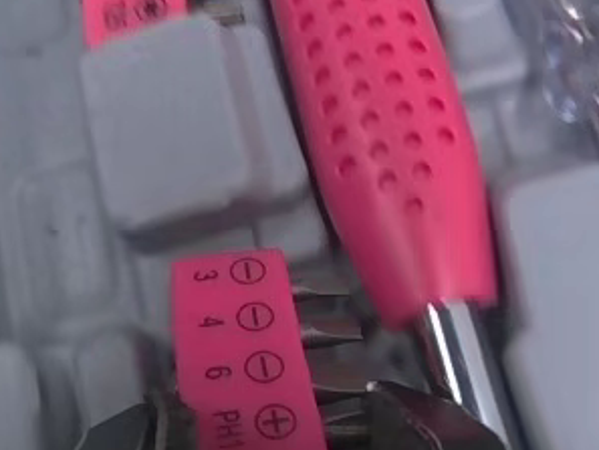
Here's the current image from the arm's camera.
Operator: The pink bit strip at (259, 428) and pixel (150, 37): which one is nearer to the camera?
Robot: the pink bit strip at (259, 428)
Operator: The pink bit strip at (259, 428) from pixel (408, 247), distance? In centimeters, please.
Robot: about 3 cm
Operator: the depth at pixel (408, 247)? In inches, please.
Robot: about 4 in
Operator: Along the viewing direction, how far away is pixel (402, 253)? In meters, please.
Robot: about 0.10 m
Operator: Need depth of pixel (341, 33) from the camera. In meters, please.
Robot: about 0.12 m
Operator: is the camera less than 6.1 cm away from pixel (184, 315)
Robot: no
